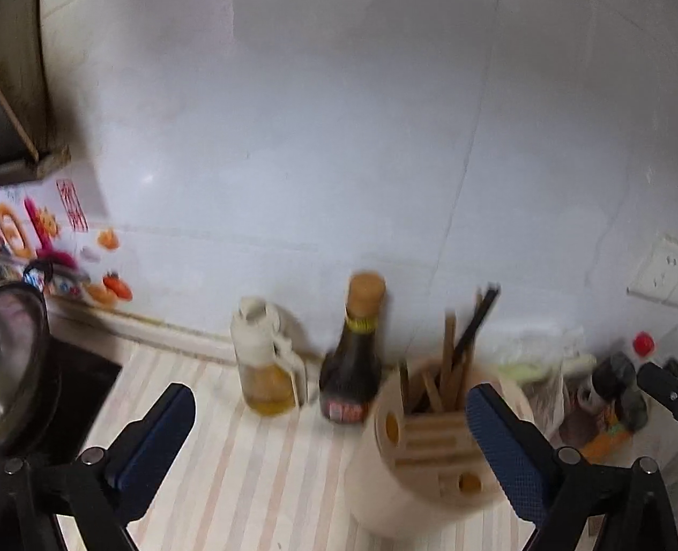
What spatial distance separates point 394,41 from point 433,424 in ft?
0.945

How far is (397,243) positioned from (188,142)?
0.725ft

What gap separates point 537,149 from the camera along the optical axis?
22.7 cm

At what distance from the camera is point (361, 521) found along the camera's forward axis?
30.0 centimetres

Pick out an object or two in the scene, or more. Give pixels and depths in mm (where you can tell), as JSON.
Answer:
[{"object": "oil jug", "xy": [268, 355], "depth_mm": 326}, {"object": "red cap", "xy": [644, 342]}]

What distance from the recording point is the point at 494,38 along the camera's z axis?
0.176 metres

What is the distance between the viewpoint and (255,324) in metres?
0.321

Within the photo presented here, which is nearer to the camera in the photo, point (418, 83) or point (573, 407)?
point (418, 83)

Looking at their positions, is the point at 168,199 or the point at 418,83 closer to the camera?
the point at 418,83

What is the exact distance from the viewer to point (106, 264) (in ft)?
1.284

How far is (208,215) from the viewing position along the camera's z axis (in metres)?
0.318

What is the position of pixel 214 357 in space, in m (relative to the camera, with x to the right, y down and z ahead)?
(-0.191, 0.124, 0.466)

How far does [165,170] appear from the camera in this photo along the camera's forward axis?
0.939 feet

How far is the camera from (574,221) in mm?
260

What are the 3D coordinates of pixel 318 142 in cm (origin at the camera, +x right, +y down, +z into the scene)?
(-1.6, -11.0, 25.6)

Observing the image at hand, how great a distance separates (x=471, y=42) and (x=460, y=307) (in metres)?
0.272

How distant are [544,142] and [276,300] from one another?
328mm

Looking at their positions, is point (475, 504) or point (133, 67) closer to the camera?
point (475, 504)
